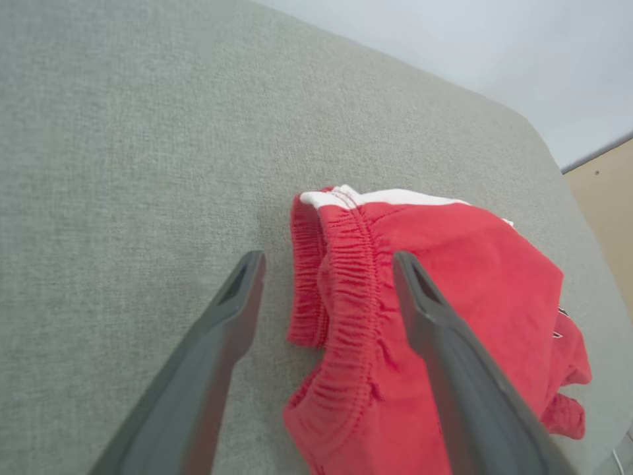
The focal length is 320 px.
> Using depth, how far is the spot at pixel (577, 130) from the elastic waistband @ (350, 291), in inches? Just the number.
43.3
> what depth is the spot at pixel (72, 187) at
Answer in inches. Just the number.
5.5
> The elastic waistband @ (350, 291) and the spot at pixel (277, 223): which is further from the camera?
spot at pixel (277, 223)
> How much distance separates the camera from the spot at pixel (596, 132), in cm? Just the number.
91.2
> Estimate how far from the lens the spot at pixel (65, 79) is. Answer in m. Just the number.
0.158
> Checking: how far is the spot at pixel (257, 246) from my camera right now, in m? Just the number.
0.175
